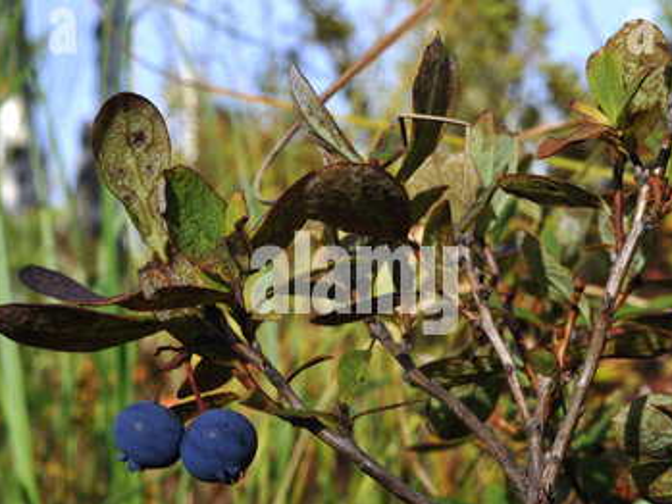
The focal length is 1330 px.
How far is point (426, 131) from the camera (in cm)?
16.3
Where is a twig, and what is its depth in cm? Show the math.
Pixel: (597, 337)
Edge pixels: (547, 491), (647, 183)
Size in the image = sqrt((647 - 547)**2 + (491 - 183)**2) = 324 px
Actual size ~ 3.9 cm
Depth = focal length * actual size / size in the image = 1330 * 3.9 / 324 = 16.0 cm
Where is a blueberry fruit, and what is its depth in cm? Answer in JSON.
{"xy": [218, 447], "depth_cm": 15.3}
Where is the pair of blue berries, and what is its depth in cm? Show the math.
Pixel: (191, 445)
Edge pixels: (112, 431), (255, 451)
Size in the image = sqrt((255 - 112)**2 + (451 - 431)**2) = 144 px
Actual size ~ 1.7 cm
Depth = focal length * actual size / size in the image = 1330 * 1.7 / 144 = 15.7 cm
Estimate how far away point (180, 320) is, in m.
0.156
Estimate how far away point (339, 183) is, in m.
0.147
